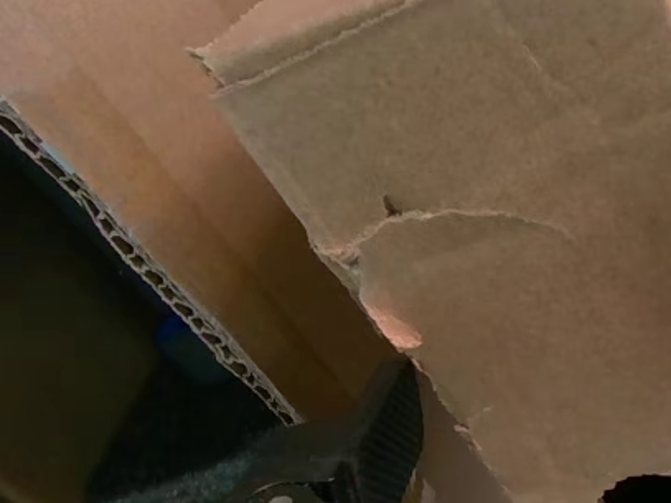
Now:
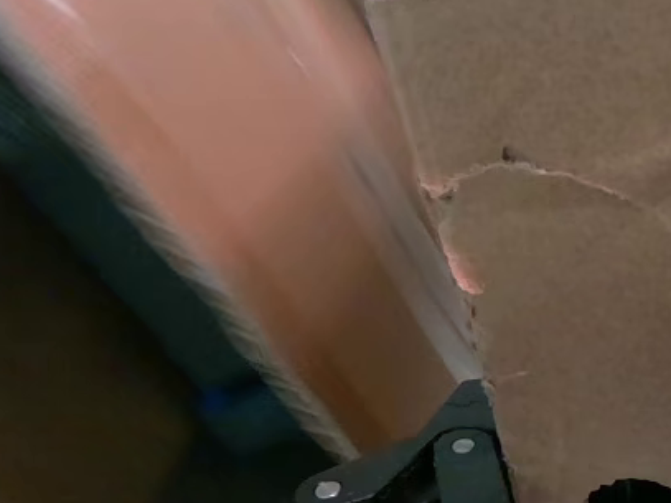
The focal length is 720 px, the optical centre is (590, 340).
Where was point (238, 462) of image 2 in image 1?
[202, 392]
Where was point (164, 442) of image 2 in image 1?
[122, 370]
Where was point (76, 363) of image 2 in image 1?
[16, 283]
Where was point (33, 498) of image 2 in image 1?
out of view
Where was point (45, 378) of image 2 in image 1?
out of view
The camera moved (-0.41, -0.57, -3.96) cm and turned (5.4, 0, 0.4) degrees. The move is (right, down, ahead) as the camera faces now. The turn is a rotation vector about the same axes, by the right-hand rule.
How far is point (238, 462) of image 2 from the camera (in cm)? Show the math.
Match in image 1: (202, 392)
Lens distortion: small
With the camera's turn undone = (202, 392) rotated by (-5.4, 0, -0.4) degrees = (198, 464)
Shift in x = 198 - 238 = -40 px
Pixels from centre = 198 - 590 = -392 px
Depth = (focal length * move right - pixels from centre * move ahead) / shift = (720 * (-0.41) - (-392) * (-3.96)) / (-40) = (-295.2 - 1552.32) / (-40) = -1847.52 / (-40) = 46.2 cm
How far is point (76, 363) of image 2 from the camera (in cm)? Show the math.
Match in image 1: (16, 283)
Lens distortion: too large to triangulate
Estimated depth ≈ 43.5 cm
